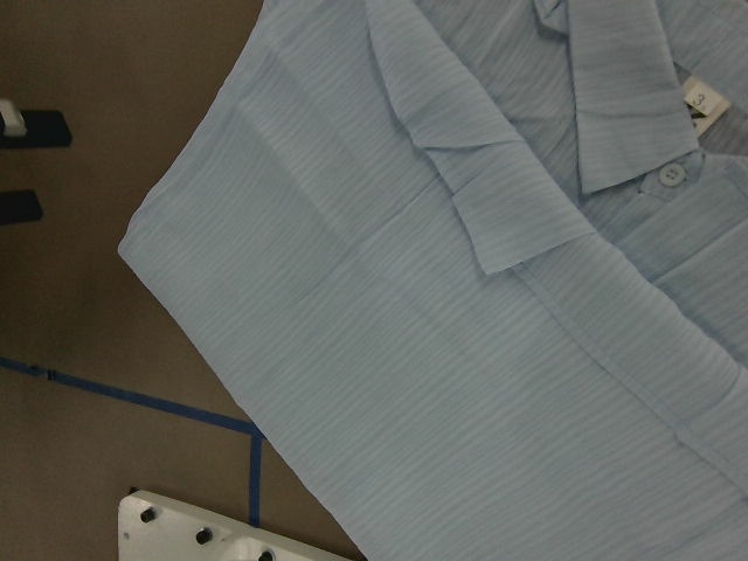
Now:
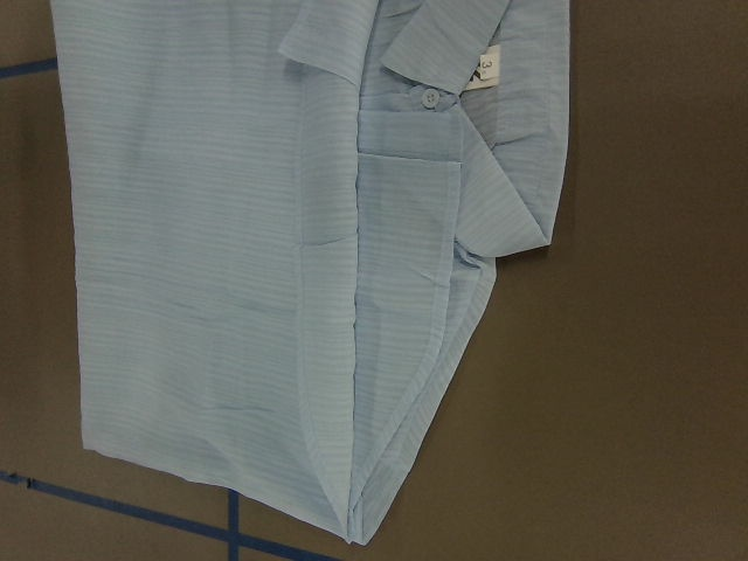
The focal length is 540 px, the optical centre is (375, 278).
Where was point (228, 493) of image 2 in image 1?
hidden
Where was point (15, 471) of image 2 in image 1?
[36, 364]
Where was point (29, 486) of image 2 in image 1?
[49, 378]
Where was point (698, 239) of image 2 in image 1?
out of view
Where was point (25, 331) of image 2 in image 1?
[47, 220]
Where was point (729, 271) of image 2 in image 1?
out of view
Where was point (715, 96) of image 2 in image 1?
out of view
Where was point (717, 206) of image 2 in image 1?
out of view
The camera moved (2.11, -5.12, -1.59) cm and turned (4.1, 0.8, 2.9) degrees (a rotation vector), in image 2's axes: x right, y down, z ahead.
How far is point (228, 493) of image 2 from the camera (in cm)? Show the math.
Match in image 1: hidden, so can't triangulate
Depth ≈ 42.2 cm
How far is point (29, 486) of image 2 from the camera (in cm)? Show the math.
Match in image 1: (49, 378)
Lens distortion: small
Without the rotation = (49, 378) rotated by (-4.1, -0.8, -2.9) degrees = (40, 437)
Parallax in y = 437 − 486 = -49 px
Pixels from centre = 437 − 278 = 159 px
Depth = (focal length × move down − pixels from centre × move ahead) ÷ parallax = (540 × (-5.12) − 159 × (-1.59)) ÷ (-49) = (-2764.8 − (-252.81)) ÷ (-49) = -2511.99 ÷ (-49) = 51.3 cm
